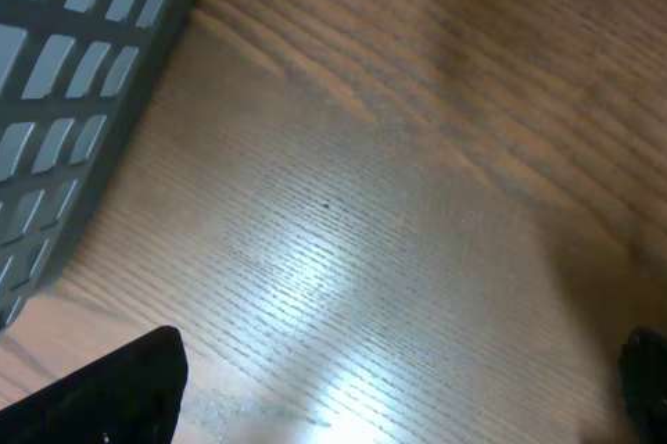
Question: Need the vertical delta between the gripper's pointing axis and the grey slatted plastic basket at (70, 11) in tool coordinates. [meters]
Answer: up by 0.062 metres

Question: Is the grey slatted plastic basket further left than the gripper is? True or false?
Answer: true

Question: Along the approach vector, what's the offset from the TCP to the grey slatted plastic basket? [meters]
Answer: approximately 0.094 metres

